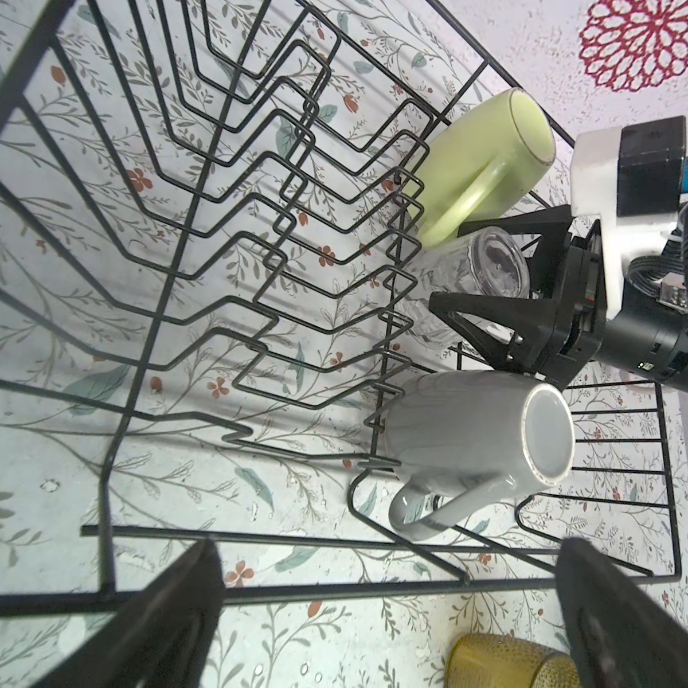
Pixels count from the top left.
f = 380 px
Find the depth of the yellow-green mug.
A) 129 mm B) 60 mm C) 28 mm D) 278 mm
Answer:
D) 278 mm
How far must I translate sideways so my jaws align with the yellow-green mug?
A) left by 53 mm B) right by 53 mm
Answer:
B) right by 53 mm
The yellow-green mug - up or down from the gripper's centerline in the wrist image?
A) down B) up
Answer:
B) up
